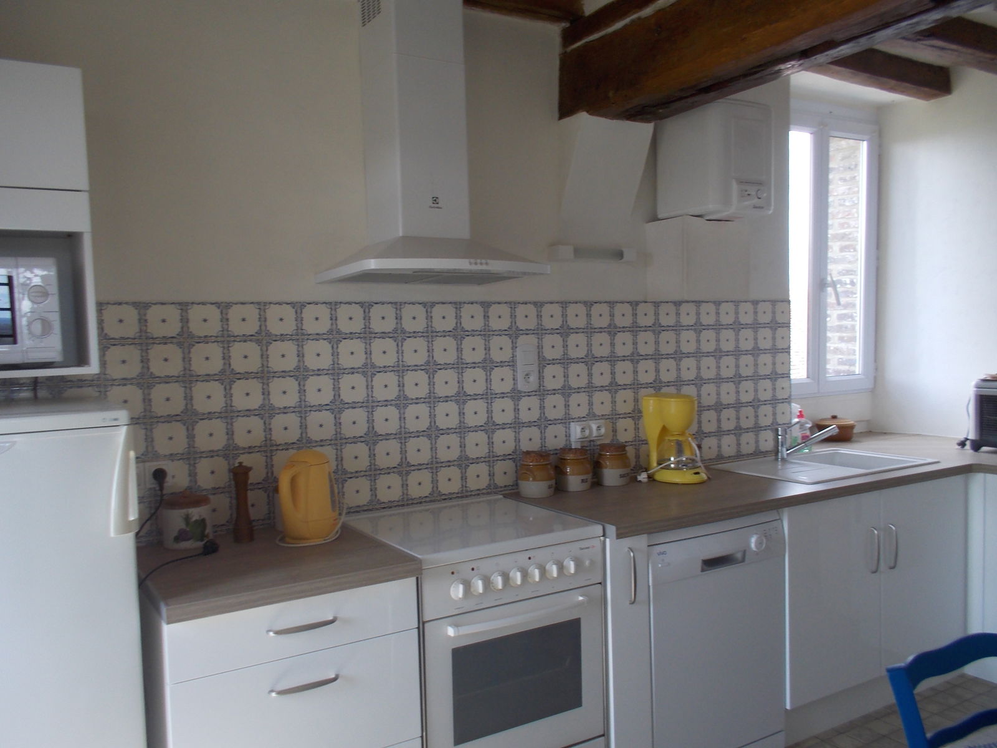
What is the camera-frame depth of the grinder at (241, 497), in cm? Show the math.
Edges: (241, 462), (243, 543)
Actual span across the view ~ 23.2 cm
Span in the image = sqrt((243 - 241)**2 + (543 - 462)**2) = 81 px
Focal length ~ 830 px
Distance from the camera = focal length * actual span / span in the image = 830 * 23.2 / 81 = 237.7 cm
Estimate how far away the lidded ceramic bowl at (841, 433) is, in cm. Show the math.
Edges: (814, 424), (856, 424)
Actual span across the view ~ 21.3 cm
Span in the image = 856 - 814 = 42 px
Distance from the camera = focal length * actual span / span in the image = 830 * 21.3 / 42 = 420.9 cm
